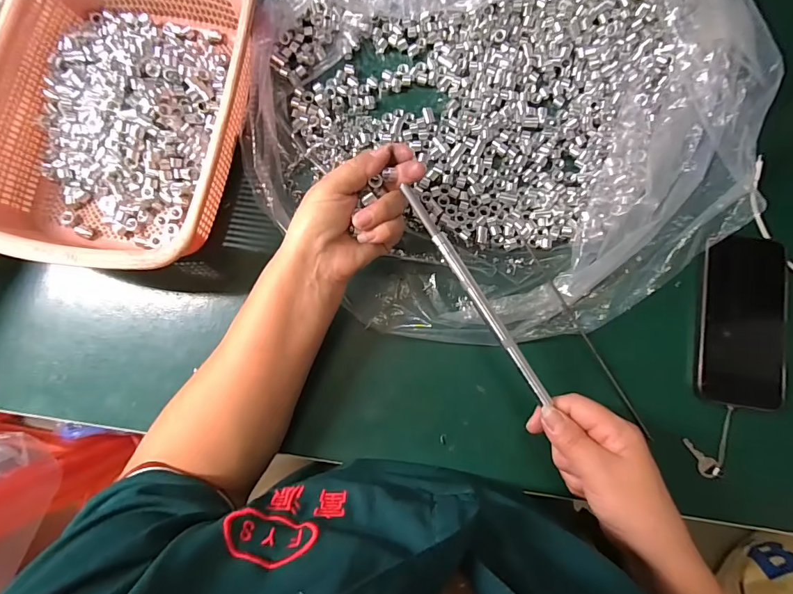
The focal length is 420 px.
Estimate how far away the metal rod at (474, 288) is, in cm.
33.2
